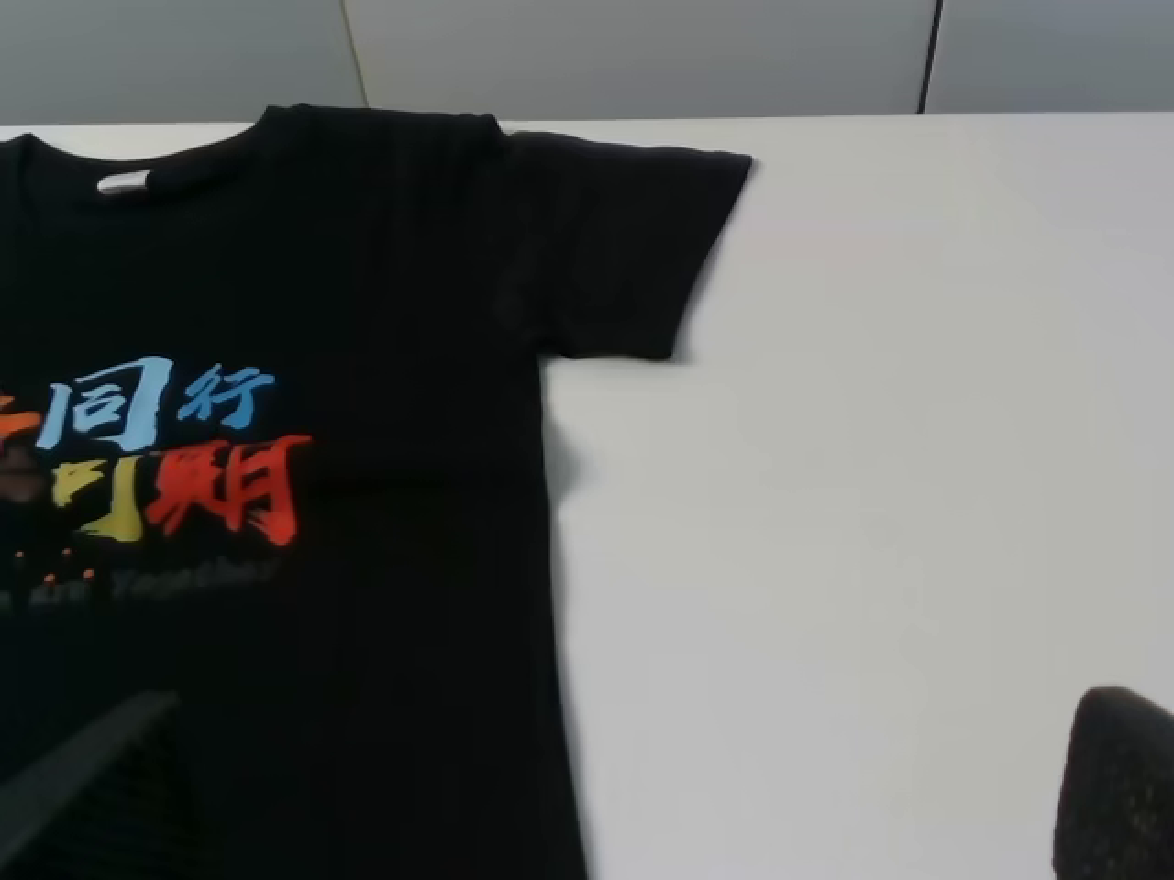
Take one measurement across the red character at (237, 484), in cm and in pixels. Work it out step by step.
True size ≈ 5.6 cm
Edge pixels: (158, 477), (289, 490)
Size in pixels = √((289 - 158)² + (490 - 477)²) = 132 px
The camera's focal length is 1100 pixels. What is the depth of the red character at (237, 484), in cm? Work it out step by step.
Distance from the camera = focal length × true size / size in pixels = 1100 × 5.6 / 132 = 46.7 cm
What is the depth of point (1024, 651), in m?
0.413
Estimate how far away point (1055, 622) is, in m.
0.421
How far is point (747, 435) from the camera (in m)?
0.493
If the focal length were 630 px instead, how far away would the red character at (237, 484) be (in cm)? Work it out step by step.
Distance from the camera = focal length × true size / size in pixels = 630 × 5.6 / 132 = 26.7 cm
